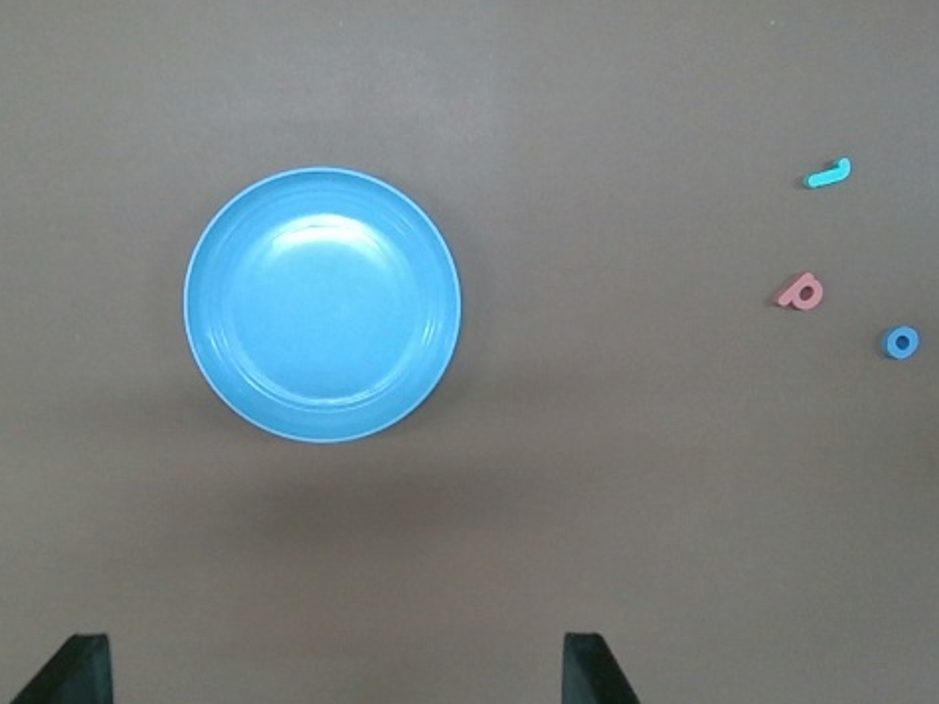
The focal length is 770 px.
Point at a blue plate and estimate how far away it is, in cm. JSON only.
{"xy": [323, 291], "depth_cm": 56.3}
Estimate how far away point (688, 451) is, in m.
0.601
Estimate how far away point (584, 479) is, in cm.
60.2
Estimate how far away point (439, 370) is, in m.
0.562
